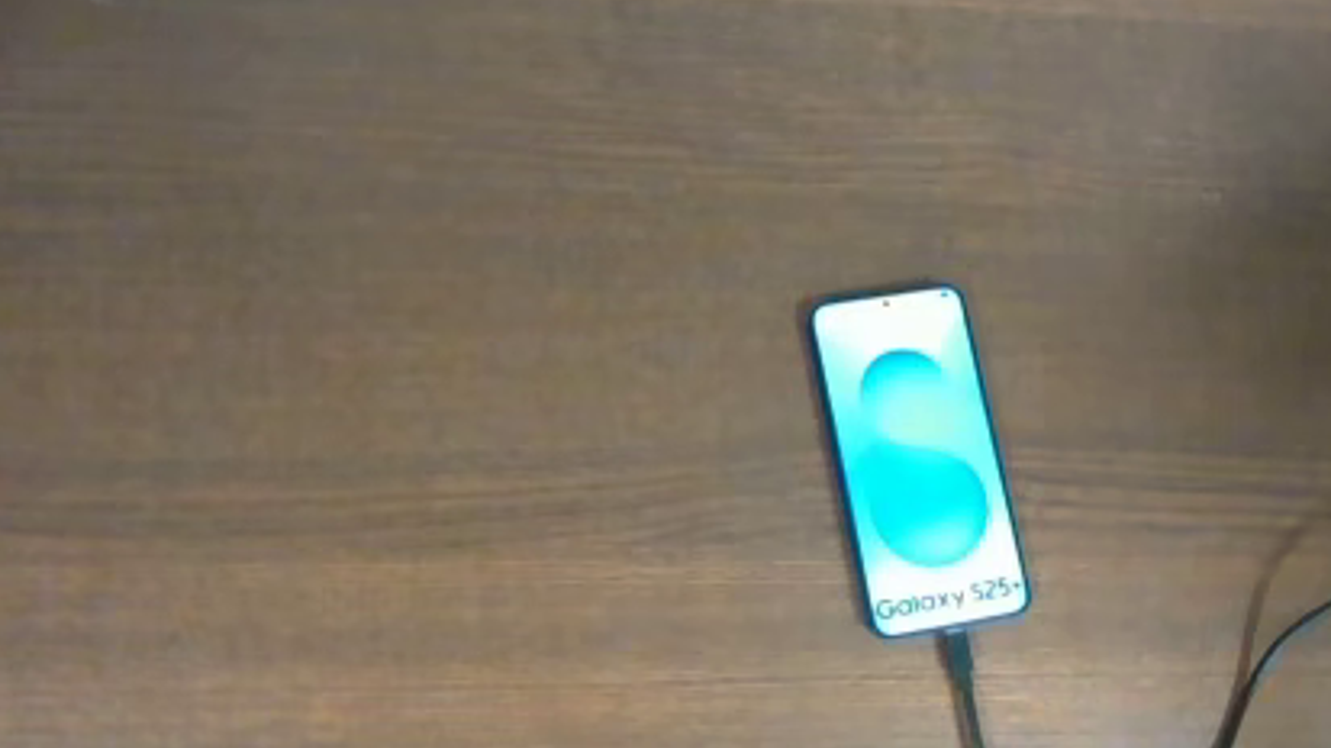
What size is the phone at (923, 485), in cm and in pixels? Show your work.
Real size ~ 16.0 cm
Endpoints: (883, 294), (954, 628)
Size in pixels = sqrt((954 - 883)**2 + (628 - 294)**2) = 341 px
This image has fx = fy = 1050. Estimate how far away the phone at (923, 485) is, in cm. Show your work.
Depth = focal length * real size / size in pixels = 1050 * 16.0 / 341 = 49.3 cm
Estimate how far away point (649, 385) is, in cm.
48.3
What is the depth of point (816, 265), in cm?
50.3
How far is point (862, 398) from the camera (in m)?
0.487
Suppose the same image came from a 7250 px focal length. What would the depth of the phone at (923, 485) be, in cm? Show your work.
Depth = focal length * real size / size in pixels = 7250 * 16.0 / 341 = 340.2 cm
